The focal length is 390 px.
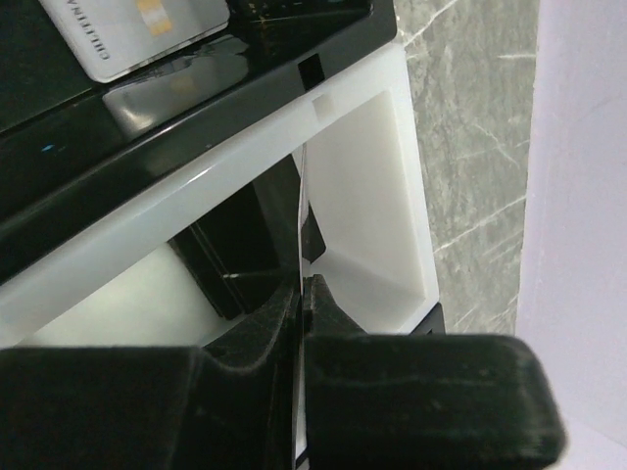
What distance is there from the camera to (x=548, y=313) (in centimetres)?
51.9

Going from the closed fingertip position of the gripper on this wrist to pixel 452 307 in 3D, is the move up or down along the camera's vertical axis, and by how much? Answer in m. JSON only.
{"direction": "down", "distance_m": 0.060}

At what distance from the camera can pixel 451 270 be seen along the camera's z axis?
0.361 meters

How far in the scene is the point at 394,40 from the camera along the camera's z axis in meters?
0.112

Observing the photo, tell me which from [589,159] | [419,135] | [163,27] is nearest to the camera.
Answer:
[163,27]

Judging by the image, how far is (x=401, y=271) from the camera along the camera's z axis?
0.175 metres

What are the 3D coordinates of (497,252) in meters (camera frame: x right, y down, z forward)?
(0.193, 0.022, 0.419)

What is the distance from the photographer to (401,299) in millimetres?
180

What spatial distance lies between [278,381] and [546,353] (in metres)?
0.635

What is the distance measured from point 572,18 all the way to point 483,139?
124mm

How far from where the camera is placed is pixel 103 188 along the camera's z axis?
0.242ft

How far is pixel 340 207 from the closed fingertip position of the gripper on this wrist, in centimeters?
4.3

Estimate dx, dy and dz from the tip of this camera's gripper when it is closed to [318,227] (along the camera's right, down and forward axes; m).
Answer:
(0.002, -0.019, 0.059)

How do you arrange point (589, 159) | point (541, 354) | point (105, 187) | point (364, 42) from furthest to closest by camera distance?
point (541, 354) → point (589, 159) → point (364, 42) → point (105, 187)

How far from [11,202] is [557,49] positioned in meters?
0.408

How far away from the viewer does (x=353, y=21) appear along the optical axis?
10.1 centimetres

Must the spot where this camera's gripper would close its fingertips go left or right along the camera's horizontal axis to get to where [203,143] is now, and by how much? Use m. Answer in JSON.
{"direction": "left", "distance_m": 0.023}

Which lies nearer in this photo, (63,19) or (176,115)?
(176,115)

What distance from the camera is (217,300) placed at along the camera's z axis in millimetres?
187

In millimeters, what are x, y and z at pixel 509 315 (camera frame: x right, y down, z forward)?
(259, 115, 525)

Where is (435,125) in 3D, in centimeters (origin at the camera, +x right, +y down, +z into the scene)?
(8.1, -7.5, 27.1)

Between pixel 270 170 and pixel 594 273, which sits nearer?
pixel 270 170

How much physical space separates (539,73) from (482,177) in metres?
0.113

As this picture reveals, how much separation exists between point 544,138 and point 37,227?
43.6 cm

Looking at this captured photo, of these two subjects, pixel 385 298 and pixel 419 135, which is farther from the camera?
pixel 419 135

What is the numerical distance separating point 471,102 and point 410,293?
0.610ft

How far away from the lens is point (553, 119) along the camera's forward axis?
37.5 cm
